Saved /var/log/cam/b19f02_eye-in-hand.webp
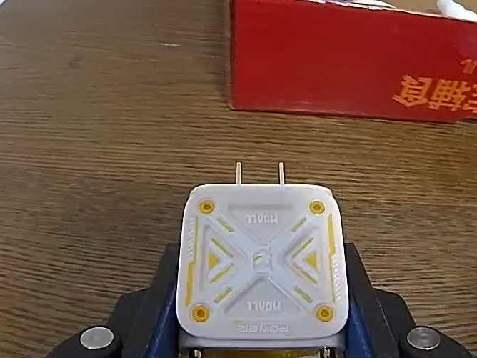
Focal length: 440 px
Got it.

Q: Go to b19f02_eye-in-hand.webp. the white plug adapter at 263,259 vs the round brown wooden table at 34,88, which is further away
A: The round brown wooden table.
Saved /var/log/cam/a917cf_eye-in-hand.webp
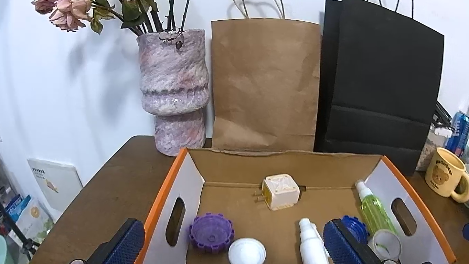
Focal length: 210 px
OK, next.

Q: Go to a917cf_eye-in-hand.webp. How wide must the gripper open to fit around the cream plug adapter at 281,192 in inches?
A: 2.1in.
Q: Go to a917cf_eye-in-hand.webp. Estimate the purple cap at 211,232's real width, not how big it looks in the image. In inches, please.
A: 2.0in.
